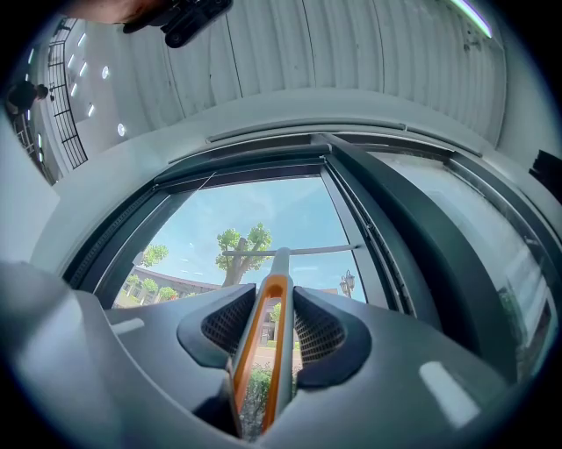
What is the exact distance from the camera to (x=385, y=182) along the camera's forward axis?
0.612ft

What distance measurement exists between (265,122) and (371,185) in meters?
1.09

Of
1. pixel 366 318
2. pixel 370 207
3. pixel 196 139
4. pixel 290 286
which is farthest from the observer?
pixel 196 139

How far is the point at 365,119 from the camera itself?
802mm

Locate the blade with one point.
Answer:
(285, 253)

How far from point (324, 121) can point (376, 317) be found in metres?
1.21

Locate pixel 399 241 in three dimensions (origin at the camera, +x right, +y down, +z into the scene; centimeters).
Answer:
(15.0, 2.4, 12.7)

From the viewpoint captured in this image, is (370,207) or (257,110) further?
(257,110)

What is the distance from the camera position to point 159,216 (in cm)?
52.0

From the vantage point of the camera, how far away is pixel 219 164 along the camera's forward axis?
46.7 cm

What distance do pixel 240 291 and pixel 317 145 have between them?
50.0 centimetres

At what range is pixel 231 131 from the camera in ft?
3.21

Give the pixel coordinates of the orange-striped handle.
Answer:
(264,333)

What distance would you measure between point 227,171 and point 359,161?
0.42m

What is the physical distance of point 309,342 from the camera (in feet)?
0.23

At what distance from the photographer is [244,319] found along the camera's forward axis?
0.08 meters

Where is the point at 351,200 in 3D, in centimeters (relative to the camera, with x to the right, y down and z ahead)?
(14.3, -4.2, 23.3)

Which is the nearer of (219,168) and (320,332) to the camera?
(320,332)

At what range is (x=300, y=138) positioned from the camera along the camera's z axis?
90.4 cm
